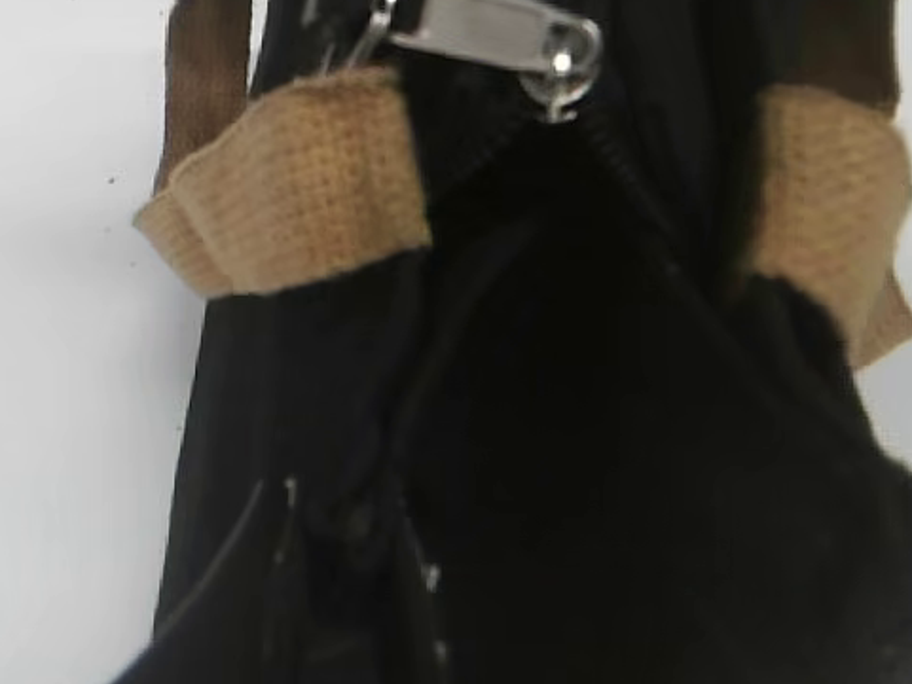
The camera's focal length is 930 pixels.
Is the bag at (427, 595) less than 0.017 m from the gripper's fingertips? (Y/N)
N
